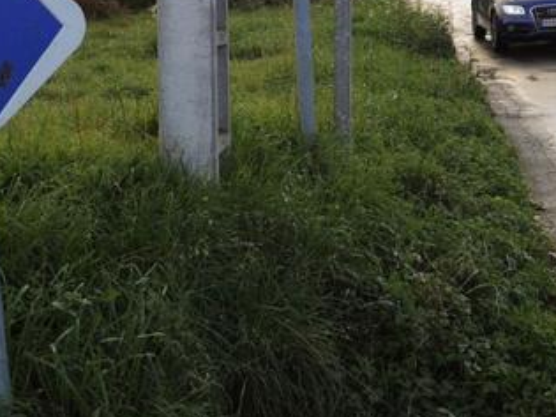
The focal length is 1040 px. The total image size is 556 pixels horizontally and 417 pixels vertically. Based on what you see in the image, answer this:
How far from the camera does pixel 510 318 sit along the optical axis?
498cm

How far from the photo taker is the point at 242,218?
452 centimetres

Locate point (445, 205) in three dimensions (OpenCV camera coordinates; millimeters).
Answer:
(1081, -18, 6692)

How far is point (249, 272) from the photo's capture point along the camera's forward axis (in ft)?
13.4

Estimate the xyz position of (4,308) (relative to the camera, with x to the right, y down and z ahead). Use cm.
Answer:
(-82, 30, 312)

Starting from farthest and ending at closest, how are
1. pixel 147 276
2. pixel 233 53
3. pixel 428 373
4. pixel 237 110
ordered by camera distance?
pixel 233 53, pixel 237 110, pixel 428 373, pixel 147 276

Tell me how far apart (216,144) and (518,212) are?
269 cm

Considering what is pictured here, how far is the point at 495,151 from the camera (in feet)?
28.1

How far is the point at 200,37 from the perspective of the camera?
490cm

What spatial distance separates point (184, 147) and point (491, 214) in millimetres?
2569

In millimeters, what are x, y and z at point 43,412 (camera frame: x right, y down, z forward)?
(-654, 567, 2902)

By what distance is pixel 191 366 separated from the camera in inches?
134

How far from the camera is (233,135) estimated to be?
5914 millimetres

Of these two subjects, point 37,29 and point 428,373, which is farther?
point 428,373

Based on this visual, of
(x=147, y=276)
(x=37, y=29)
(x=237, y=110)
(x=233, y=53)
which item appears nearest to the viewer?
(x=37, y=29)

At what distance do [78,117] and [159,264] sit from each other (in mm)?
2727

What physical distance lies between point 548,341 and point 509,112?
7418 mm

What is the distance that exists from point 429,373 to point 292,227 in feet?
2.87

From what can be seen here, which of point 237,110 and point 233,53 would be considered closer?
point 237,110

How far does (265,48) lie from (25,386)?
10.8 metres

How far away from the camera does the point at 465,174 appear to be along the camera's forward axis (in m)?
7.51

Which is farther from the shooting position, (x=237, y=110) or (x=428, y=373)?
(x=237, y=110)

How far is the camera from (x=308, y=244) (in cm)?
460
